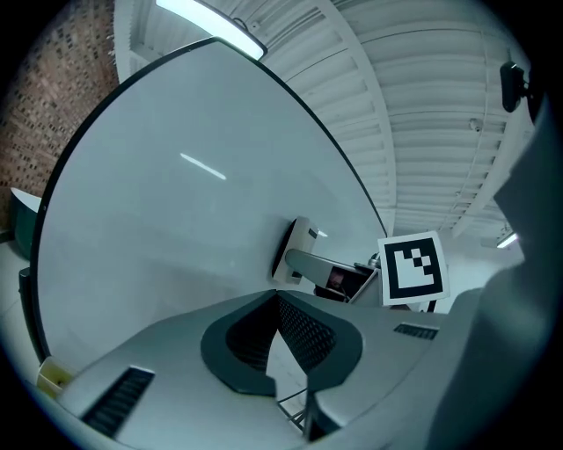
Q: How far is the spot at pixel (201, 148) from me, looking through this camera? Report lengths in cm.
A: The camera is 17.3 centimetres from the spot at pixel (201, 148).
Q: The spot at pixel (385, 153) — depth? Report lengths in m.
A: About 1.276 metres.
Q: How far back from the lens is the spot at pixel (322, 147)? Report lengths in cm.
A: I'd estimate 33.6 centimetres.
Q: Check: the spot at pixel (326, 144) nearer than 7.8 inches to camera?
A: no
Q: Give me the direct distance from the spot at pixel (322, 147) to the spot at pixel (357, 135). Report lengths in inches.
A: roughly 60.7 inches
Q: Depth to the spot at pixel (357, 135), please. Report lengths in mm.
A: About 1331 millimetres.
